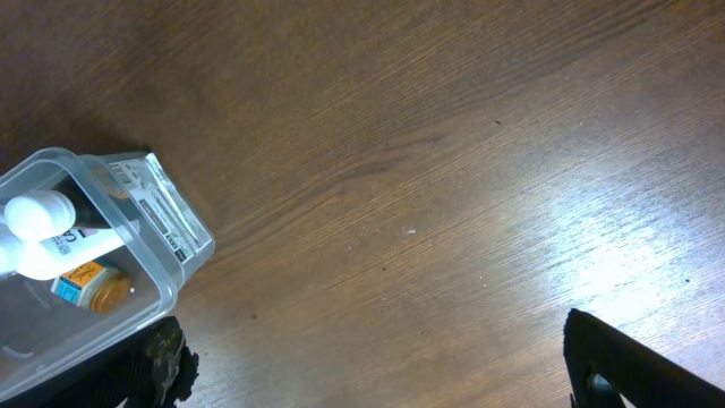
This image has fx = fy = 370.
The white bottle at (41, 260): still ahead of the fingertips after they advance 0.2 m in the direction they face? Answer in JSON. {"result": false}
Relative to the gripper, is the white cap at (41, 210) on the left? Answer in JSON. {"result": true}
L/R offset to the white bottle at (41, 260) from the tips (metres)? Answer in JSON. Positive means right. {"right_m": -0.219}
In gripper-forward terms, how far away is the white cap at (41, 210) from the tips (metres)? Answer in JSON. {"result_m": 0.127}
